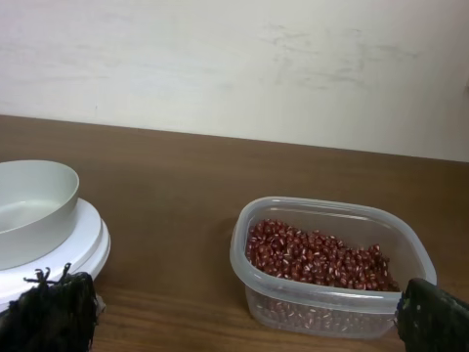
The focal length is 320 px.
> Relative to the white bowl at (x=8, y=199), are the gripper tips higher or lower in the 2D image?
Lower.
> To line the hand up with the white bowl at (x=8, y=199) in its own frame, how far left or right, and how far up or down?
Left 24.7cm and down 8.2cm.
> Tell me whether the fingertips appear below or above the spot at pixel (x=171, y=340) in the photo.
Above.
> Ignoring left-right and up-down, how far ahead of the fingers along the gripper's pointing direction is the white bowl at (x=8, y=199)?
20.3cm.
